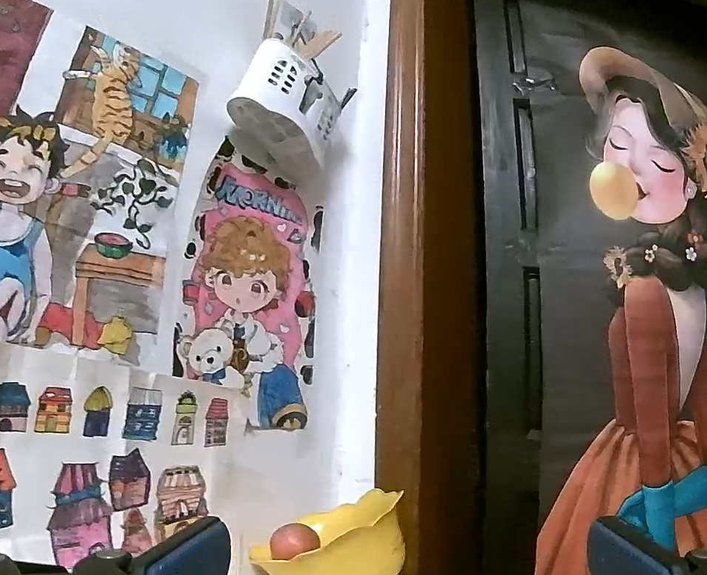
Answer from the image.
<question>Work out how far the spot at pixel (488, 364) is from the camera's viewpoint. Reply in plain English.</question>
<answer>The spot at pixel (488, 364) is at a depth of 100.8 cm.</answer>
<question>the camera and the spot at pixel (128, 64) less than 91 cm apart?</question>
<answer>yep</answer>
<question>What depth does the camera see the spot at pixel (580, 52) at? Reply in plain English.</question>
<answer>From the lens, the spot at pixel (580, 52) is about 118.5 cm away.</answer>
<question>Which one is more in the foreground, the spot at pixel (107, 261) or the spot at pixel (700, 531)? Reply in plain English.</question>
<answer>Measured from the camera, the closer of the spot at pixel (107, 261) and the spot at pixel (700, 531) is the spot at pixel (107, 261).</answer>
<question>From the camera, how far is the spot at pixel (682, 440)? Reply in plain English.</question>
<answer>Relative to the camera, the spot at pixel (682, 440) sits at a depth of 93.3 cm.</answer>
